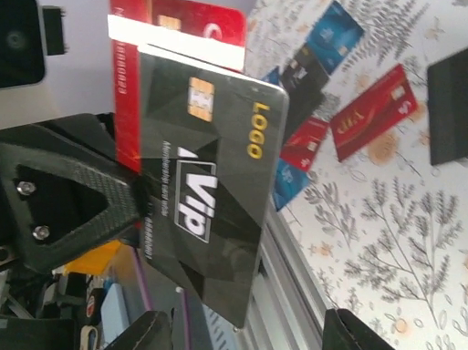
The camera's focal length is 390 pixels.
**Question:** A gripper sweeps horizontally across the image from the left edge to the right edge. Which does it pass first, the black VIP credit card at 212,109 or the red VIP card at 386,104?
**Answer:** The black VIP credit card

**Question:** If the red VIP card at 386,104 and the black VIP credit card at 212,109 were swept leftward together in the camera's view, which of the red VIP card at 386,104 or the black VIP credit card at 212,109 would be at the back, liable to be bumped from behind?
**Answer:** The red VIP card

